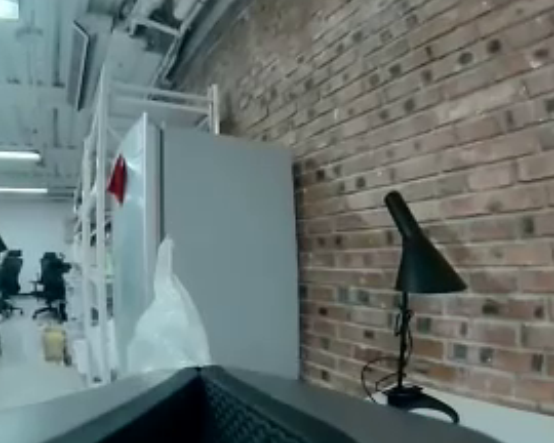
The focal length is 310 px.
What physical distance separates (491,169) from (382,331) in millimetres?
522

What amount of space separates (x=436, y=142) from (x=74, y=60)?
8.036 ft

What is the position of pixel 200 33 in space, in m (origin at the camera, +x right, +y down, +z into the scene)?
(-0.489, -1.311, 1.901)

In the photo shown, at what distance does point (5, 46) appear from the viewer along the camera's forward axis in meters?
1.72

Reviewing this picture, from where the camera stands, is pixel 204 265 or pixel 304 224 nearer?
pixel 204 265

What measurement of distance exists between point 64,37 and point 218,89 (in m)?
1.51

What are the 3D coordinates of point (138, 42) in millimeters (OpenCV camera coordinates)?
(-897, -1238, 1779)

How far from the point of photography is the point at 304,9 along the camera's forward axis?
3.684ft

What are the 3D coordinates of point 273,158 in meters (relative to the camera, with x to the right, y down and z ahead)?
(-0.007, -0.215, 1.065)

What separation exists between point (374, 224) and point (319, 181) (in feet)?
0.89

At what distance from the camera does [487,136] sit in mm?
678

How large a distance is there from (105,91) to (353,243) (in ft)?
3.98

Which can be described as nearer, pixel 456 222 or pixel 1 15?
pixel 456 222

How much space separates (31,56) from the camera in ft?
6.40

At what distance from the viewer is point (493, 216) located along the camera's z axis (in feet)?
2.22

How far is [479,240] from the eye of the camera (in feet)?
2.30

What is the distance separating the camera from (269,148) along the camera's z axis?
3.471 feet

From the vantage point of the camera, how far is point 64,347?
7.960 feet

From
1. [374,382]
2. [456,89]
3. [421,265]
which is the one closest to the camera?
[421,265]

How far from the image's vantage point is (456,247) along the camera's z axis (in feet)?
2.45

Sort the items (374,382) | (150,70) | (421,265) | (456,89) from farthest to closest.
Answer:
(150,70)
(374,382)
(456,89)
(421,265)

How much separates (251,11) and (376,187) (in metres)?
1.16
